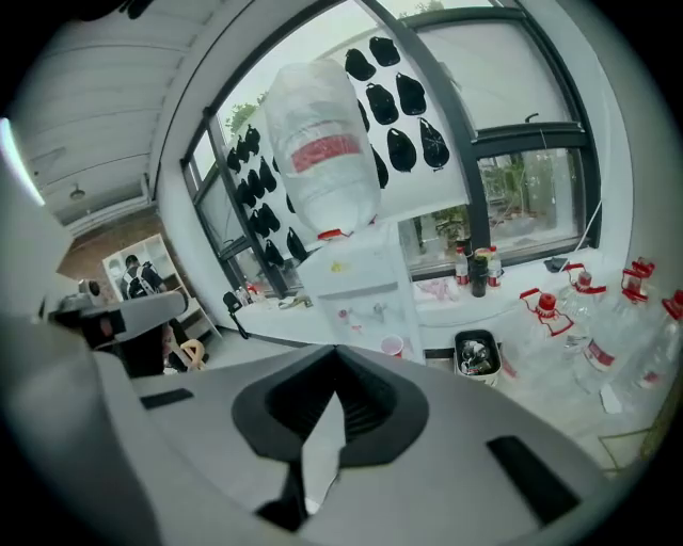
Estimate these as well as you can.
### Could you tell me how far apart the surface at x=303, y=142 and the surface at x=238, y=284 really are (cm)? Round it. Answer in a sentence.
The distance of the surface at x=303, y=142 from the surface at x=238, y=284 is about 223 cm.

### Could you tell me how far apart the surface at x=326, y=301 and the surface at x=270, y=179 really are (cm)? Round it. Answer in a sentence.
The distance of the surface at x=326, y=301 from the surface at x=270, y=179 is about 112 cm.

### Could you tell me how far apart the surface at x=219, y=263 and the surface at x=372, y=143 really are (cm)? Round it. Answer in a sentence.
The distance of the surface at x=219, y=263 from the surface at x=372, y=143 is about 220 cm.

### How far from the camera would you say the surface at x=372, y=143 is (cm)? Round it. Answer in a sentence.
The distance between the lens and the surface at x=372, y=143 is 76 cm.

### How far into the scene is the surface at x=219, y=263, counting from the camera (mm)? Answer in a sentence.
The range from the camera to the surface at x=219, y=263 is 1847 mm.

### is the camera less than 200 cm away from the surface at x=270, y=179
Yes.

